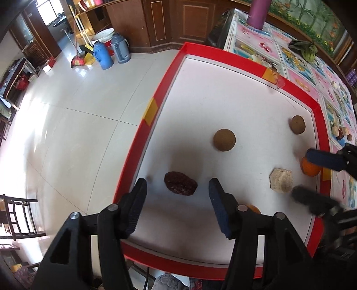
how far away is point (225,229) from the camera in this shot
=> 71 millimetres
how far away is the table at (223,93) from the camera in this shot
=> 158 millimetres
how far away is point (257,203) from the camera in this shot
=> 118 millimetres
